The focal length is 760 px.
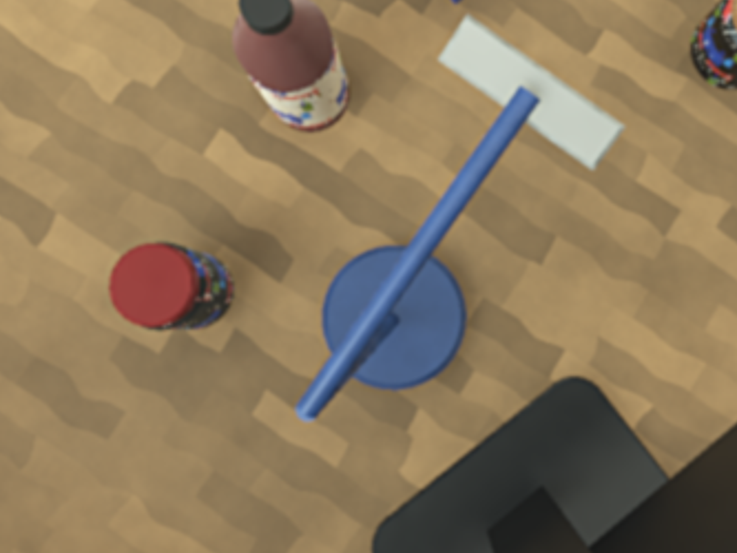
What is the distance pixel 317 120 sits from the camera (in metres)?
0.596

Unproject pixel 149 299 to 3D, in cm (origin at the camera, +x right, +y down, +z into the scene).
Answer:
(-14.1, 1.4, 52.4)

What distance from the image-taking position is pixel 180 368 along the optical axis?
24.54 inches

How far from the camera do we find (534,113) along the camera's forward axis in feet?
1.124

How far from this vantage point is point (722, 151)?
600 mm

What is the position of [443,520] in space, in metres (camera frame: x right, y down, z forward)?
(0.059, 0.187, 0.590)

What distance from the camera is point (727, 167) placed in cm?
59.8

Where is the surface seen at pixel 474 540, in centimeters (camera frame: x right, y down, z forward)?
(8.3, 20.3, 58.7)

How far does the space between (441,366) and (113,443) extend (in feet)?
0.849

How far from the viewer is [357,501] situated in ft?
1.989

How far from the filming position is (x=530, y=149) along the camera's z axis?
2.009 feet

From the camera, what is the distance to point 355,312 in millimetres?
597

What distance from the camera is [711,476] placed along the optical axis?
17.61 inches
